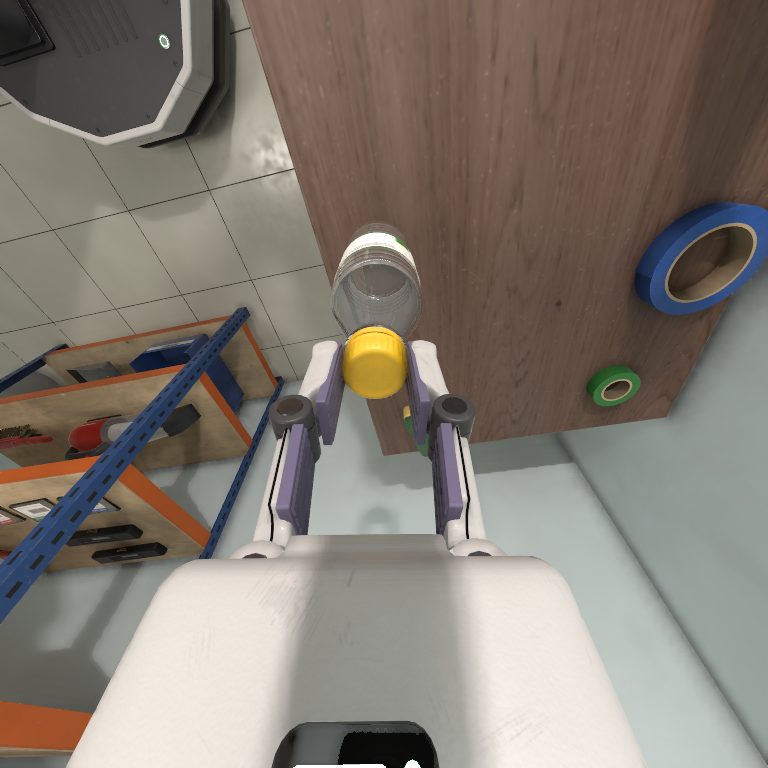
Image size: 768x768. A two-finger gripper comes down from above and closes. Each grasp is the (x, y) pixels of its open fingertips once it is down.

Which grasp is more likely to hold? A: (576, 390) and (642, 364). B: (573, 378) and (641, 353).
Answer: A

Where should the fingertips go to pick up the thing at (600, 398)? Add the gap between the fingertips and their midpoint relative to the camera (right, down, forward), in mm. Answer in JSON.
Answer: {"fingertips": [[583, 400], [638, 365]], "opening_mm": 83, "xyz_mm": [335, 0, 440]}

